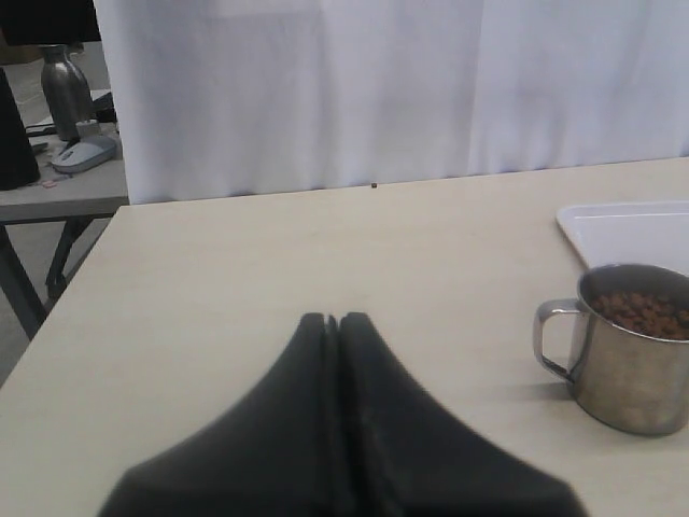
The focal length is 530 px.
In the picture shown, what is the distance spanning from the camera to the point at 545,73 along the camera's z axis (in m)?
0.63

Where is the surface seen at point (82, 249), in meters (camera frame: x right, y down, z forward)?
(-0.493, 0.029, 1.013)

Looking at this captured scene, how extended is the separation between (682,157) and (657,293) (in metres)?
0.45

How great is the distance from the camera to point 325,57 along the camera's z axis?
0.59 m

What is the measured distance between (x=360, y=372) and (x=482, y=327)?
362 mm

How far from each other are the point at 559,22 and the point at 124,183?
0.60 metres

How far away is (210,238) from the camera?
587 mm

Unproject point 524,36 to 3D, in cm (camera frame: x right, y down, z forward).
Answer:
(20.6, -22.4, 60.4)

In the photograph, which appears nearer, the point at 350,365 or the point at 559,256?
the point at 350,365

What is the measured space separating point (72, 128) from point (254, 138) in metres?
0.46

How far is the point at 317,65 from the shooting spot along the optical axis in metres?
0.60

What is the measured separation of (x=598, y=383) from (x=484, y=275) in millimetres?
172

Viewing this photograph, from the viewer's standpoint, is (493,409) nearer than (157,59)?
Yes

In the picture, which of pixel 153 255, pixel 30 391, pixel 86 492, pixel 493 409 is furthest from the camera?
pixel 153 255

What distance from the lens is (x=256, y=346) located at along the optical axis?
1.398 feet

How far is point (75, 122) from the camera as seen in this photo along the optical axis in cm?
92.0

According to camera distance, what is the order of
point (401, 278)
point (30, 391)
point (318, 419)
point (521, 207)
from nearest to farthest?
1. point (318, 419)
2. point (30, 391)
3. point (401, 278)
4. point (521, 207)

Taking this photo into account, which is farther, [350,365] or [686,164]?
[686,164]

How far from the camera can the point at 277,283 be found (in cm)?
50.1

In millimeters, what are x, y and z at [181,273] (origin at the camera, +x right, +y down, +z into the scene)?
(-160, 39, 529)

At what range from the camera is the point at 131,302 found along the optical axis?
19.30 inches

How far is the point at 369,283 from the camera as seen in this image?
0.49 meters

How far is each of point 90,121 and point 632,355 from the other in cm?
90.9
